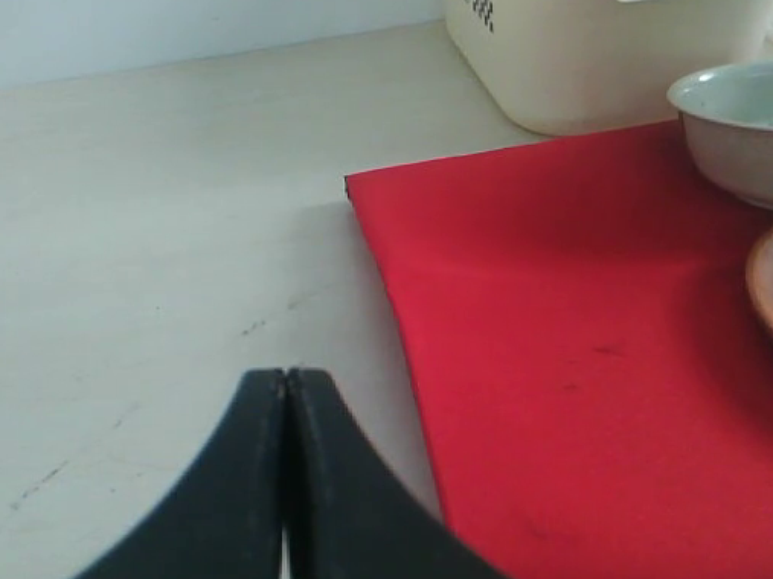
How close are the fingertips to the red cloth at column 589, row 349, distance-wise? [millimeters] Answer in JSON.

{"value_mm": 242}

